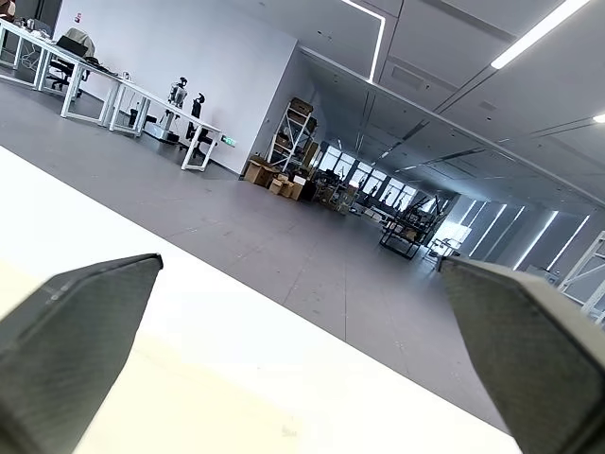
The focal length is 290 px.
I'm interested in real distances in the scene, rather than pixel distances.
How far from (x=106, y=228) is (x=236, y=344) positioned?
259mm

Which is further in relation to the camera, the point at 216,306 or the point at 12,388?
the point at 216,306

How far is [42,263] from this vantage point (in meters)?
0.287

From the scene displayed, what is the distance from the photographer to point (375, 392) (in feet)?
1.119

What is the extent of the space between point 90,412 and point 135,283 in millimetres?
33

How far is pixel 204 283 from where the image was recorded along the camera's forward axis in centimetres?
38.9

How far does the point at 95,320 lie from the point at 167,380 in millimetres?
203

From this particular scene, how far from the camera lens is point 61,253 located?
0.315 meters

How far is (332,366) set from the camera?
34.9 centimetres

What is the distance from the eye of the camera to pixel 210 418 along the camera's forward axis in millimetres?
220

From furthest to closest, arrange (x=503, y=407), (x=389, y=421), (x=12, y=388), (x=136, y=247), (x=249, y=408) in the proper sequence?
(x=136, y=247) > (x=389, y=421) > (x=249, y=408) > (x=503, y=407) > (x=12, y=388)

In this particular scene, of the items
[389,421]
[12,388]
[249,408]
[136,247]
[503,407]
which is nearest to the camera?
[12,388]

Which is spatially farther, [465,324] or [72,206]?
[72,206]

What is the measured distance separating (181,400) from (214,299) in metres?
0.151

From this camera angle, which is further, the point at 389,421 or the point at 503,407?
the point at 389,421

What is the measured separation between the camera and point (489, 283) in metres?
0.070

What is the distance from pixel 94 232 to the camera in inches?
15.00

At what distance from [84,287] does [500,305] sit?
0.092 m

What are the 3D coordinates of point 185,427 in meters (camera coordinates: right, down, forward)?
(-0.082, 0.132, 0.205)

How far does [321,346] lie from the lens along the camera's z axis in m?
0.377

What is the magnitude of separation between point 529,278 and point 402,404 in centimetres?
34.2

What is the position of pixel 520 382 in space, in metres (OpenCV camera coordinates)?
(0.046, 0.029, 0.060)

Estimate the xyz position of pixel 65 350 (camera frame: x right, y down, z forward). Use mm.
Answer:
(-45, 20, 54)
